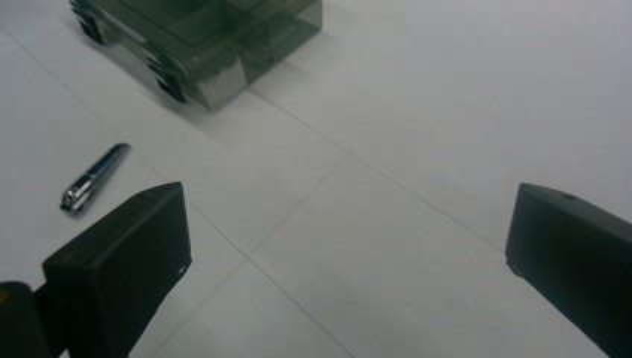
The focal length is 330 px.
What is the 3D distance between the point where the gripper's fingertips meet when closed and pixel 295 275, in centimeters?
8.3

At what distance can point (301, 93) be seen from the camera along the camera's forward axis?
0.247 m

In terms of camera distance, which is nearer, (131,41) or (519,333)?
(519,333)

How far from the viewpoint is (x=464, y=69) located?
0.251 metres

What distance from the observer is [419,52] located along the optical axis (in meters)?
0.263

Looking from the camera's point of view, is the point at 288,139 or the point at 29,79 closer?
the point at 288,139

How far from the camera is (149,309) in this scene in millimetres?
73

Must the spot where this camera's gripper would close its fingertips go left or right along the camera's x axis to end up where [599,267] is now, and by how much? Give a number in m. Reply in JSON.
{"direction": "right", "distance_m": 0.050}

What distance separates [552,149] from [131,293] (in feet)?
0.800

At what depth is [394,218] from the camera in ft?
0.630

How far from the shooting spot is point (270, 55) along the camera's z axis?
0.249m

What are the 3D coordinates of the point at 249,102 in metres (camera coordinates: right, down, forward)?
(-0.050, -0.058, 0.245)

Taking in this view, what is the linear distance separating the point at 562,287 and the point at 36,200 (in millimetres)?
278

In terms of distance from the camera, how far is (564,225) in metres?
0.073

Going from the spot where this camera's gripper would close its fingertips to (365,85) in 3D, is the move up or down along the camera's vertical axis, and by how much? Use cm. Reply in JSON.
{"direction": "up", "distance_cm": 7.7}

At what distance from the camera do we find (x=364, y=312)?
6.57 inches

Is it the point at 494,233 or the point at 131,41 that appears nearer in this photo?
the point at 494,233

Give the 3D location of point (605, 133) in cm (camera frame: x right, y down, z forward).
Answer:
(19.3, -3.0, 21.4)

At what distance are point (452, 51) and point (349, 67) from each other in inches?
3.36

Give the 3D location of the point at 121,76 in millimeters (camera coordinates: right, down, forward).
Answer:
(-162, -85, 269)

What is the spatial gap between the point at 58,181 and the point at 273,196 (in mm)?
149

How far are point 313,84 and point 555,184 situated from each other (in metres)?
0.176

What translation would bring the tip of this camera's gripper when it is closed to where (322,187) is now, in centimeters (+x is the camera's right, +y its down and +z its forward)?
(-0.4, -0.1, 9.3)

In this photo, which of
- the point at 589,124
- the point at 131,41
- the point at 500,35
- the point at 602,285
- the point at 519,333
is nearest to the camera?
the point at 602,285

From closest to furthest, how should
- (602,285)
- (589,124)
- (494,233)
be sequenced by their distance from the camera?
(602,285), (494,233), (589,124)

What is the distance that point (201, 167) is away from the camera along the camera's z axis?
218 mm
